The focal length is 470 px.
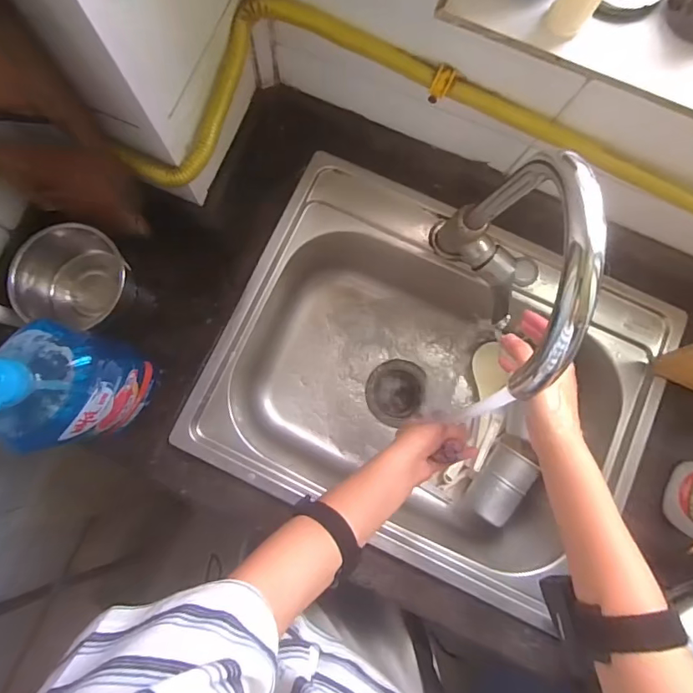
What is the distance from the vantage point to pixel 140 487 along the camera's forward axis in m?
1.277

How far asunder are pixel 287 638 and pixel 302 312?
468mm

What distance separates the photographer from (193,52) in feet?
1.365

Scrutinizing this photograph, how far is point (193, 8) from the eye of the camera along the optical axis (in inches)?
15.31

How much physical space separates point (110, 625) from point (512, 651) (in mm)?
482

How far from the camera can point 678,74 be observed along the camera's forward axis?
0.419m

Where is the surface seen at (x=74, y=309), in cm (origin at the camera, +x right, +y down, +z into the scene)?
(-36.4, -4.9, 60.7)

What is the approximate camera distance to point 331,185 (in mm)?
639

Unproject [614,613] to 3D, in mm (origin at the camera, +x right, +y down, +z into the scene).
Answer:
(194, 193, 376)

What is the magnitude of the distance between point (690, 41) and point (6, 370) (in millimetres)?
629

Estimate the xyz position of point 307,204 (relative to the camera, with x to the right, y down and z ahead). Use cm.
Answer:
(-5.5, -19.5, 63.5)

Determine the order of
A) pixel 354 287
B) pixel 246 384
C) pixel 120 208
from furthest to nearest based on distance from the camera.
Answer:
pixel 354 287, pixel 246 384, pixel 120 208

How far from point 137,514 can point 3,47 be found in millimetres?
1243

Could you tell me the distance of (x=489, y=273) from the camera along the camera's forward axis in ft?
1.935

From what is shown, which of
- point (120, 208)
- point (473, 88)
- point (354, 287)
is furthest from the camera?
point (354, 287)

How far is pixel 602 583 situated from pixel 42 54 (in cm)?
58.0

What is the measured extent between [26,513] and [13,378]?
757mm

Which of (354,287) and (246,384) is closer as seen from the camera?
(246,384)

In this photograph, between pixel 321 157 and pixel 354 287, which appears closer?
pixel 321 157

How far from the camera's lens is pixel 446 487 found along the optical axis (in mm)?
792

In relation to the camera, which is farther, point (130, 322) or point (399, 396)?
point (399, 396)

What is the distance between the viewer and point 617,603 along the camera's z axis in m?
0.377

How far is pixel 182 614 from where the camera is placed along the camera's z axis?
1.029 feet
